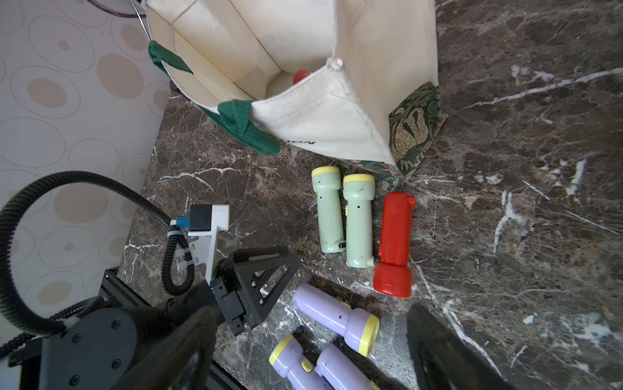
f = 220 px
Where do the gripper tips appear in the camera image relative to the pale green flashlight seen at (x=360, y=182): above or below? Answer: The gripper tips appear below the pale green flashlight seen at (x=360, y=182) in the camera image.
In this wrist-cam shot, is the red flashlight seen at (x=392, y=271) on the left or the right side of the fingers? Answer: Relative to the end effector, the red flashlight seen at (x=392, y=271) falls on the right.
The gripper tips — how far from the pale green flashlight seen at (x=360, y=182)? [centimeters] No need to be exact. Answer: The straight-line distance between the gripper tips and the pale green flashlight seen at (x=360, y=182) is 23 centimeters.
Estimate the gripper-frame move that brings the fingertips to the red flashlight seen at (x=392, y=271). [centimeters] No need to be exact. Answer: In the end effector's own frame, reaching the red flashlight seen at (x=392, y=271) takes a move of 10 centimeters right, 11 centimeters down and 14 centimeters forward.
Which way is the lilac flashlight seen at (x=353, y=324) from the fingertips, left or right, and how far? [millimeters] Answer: The horizontal offset in the image from the tool tip to the lilac flashlight seen at (x=353, y=324) is 54 millimeters right.
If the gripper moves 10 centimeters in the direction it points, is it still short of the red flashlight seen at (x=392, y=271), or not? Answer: yes
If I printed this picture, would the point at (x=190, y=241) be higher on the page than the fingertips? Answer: Yes.
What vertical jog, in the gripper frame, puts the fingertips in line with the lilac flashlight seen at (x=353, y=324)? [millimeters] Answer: The up/down move of the end effector in its own frame that lines it up with the lilac flashlight seen at (x=353, y=324) is 173 millimeters down.
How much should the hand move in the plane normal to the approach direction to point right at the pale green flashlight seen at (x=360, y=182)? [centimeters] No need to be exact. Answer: The in-plane displacement from the gripper axis to the pale green flashlight seen at (x=360, y=182) amounts to 7 centimeters right and 3 centimeters down.
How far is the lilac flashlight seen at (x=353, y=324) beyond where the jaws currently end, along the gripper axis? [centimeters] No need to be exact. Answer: Ignoring sideways offset, the lilac flashlight seen at (x=353, y=324) is ahead of the fingertips along the gripper's axis by 12 centimeters.
